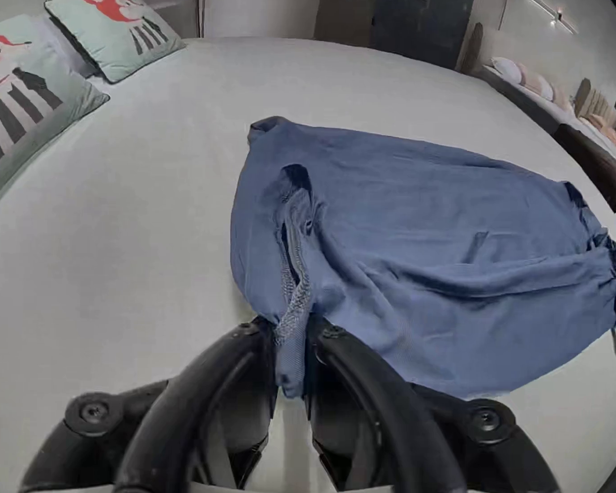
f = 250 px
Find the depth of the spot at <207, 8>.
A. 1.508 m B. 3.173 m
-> A
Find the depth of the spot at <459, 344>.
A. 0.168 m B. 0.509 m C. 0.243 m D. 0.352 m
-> A
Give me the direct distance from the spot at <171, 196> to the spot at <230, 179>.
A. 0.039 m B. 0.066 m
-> B
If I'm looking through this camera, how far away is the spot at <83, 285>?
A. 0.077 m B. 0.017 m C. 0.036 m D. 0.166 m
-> D
